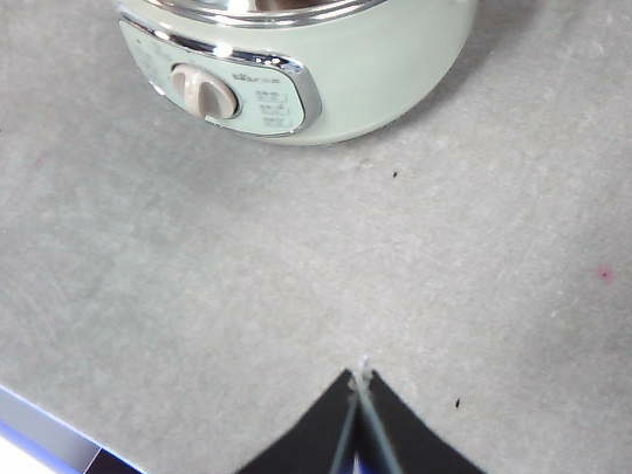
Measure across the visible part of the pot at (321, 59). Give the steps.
True size ≈ 19.6 cm
Edges: (143, 73), (446, 73)
Size in pixels = 446 - 143 = 303 px
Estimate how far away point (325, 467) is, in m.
0.083
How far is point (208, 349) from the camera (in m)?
0.355
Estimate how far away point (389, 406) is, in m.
0.107
